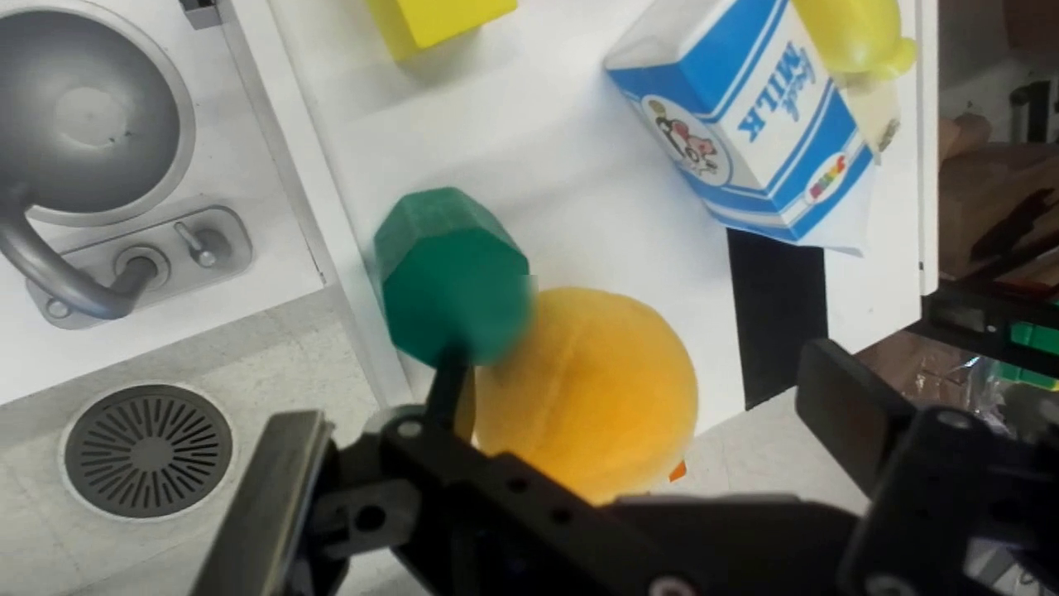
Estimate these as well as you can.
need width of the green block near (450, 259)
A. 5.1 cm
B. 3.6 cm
B
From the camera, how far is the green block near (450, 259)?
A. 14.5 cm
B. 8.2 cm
A
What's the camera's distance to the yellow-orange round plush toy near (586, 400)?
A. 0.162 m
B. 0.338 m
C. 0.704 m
A
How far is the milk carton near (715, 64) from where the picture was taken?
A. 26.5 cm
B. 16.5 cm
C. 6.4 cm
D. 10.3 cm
B
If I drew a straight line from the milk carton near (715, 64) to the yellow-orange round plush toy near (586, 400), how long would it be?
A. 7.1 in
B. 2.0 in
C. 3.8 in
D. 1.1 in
C
